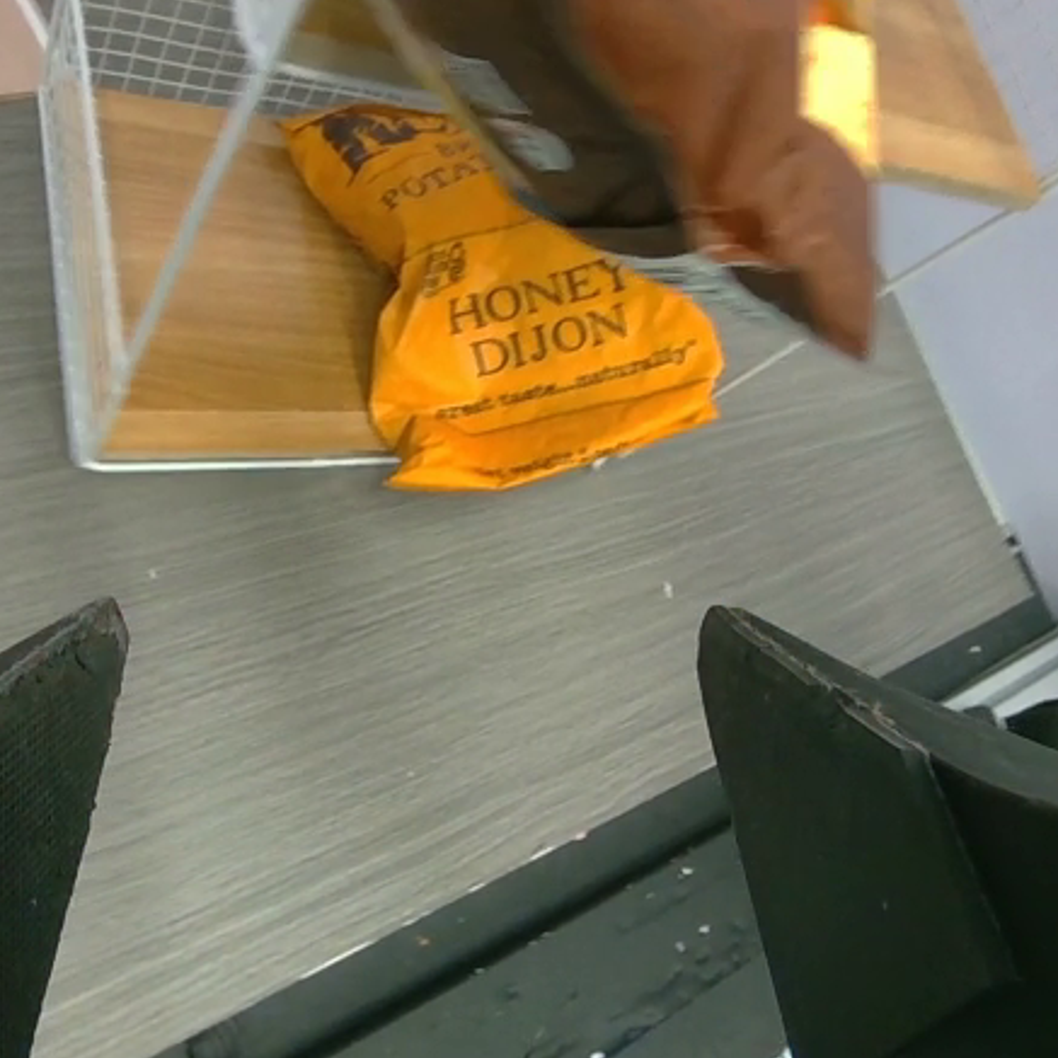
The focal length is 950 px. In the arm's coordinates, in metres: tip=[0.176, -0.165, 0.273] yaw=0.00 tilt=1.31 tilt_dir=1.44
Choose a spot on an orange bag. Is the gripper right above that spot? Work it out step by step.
Orange bag: pixel (533, 361)
Spot straight below the gripper: (115, 785)
Offset right in the image: about 0.159 m
Offset up in the image: about 0.198 m
Image right, in the arm's axes = (cos(yaw), sin(yaw)) = (cos(0.00), sin(0.00)) = (1.000, 0.000)
Image up, in the arm's axes = (-sin(yaw), cos(yaw)) = (0.000, 1.000)
Move = offset right * image right + offset up * image up = 0.159 * (1.000, 0.000) + 0.198 * (0.000, 1.000) = (0.159, 0.198) m
Goal = tip + move = (0.176, -0.165) + (0.159, 0.198) = (0.335, 0.033) m
Distance to move = sqrt(0.159^2 + 0.198^2) = 0.254 m
Lined up (within 0.02 m)? 0.254 >= 0.02, so no
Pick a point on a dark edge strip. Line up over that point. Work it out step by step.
Dark edge strip: pixel (330, 1005)
Spot straight below the gripper: (115, 785)
Offset right in the image: about 0.096 m
Offset up in the image: about -0.081 m
Image right, in the arm's axes = (cos(yaw), sin(yaw)) = (cos(0.00), sin(0.00)) = (1.000, 0.000)
Image up, in the arm's axes = (-sin(yaw), cos(yaw)) = (0.000, 1.000)
Move = offset right * image right + offset up * image up = 0.096 * (1.000, 0.000) + (-0.081) * (0.000, 1.000) = (0.096, -0.081) m
Goal = tip + move = (0.176, -0.165) + (0.096, -0.081) = (0.272, -0.246) m
Distance to move = sqrt(0.096^2 + (-0.081)^2) = 0.126 m
Lined up already (within 0.02 m)? 0.126 >= 0.02, so no
